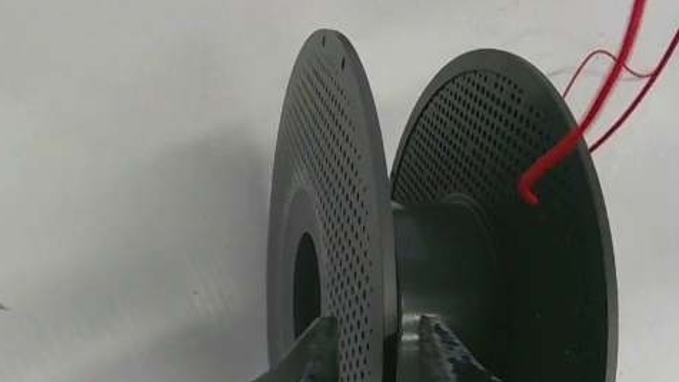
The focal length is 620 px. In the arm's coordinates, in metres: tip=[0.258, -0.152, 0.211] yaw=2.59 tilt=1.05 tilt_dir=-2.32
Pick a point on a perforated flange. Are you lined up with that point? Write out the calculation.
Perforated flange: pixel (329, 213)
Spot straight below the gripper: (378, 332)
Gap right in the image ≈ -0.005 m
Gap up in the image ≈ 0.035 m
Image right, in the arm's axes = (cos(yaw), sin(yaw)) = (cos(2.59), sin(2.59)) = (-0.852, 0.524)
Image up, in the arm's axes = (-sin(yaw), cos(yaw)) = (-0.524, -0.852)
Move = gap right · image right + gap up · image up = -0.005 · (-0.852, 0.524) + 0.035 · (-0.524, -0.852) = (-0.014, -0.032) m
New position = tip + move = (0.258, -0.152) + (-0.014, -0.032) = (0.244, -0.184) m
Distance to move = √((-0.014)² + (-0.032)²) = 0.035 m
Lined up (within 0.02 m)? 0.035 ≥ 0.02, so no
